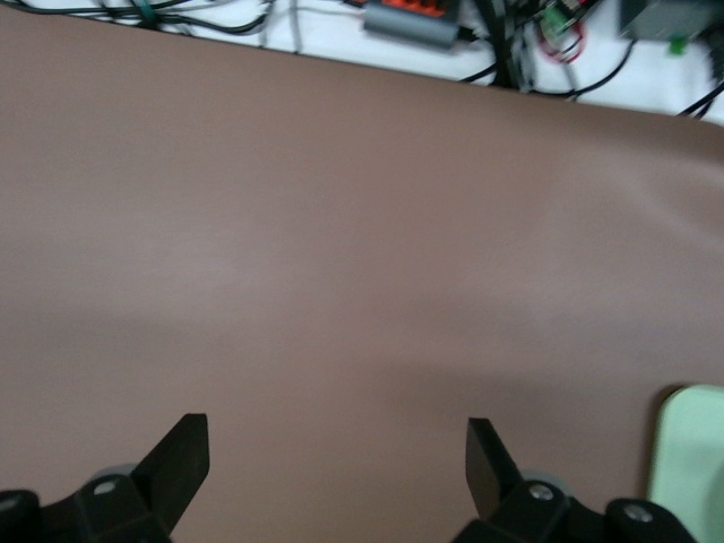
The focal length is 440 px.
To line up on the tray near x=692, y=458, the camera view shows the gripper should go down.
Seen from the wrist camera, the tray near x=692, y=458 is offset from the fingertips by 331 mm to the right.
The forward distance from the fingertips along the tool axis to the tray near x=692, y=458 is 251 mm.
